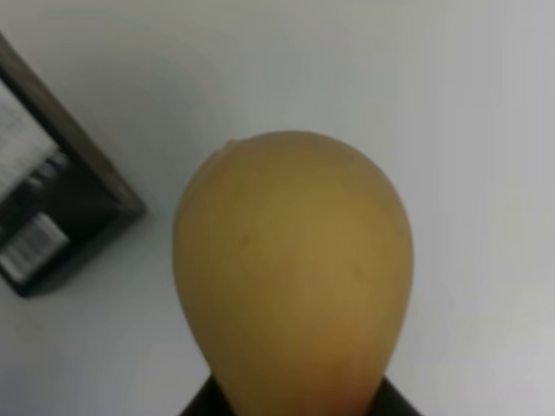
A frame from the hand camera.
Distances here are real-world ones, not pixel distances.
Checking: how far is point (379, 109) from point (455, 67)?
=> ~3.9cm
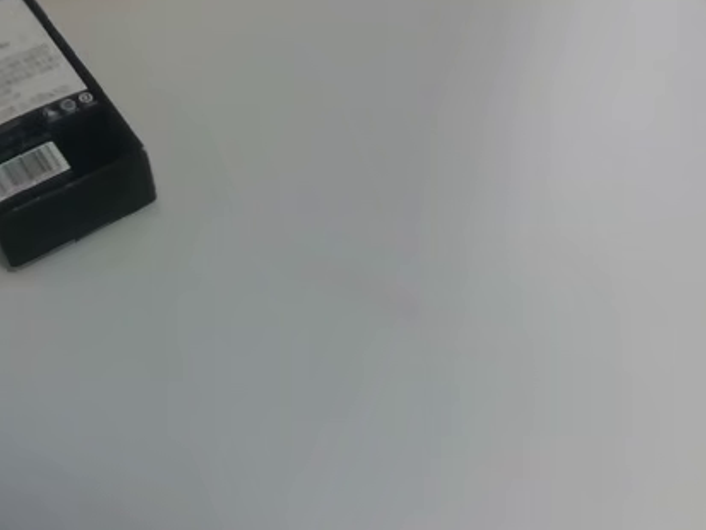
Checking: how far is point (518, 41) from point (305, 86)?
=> ~10.0cm
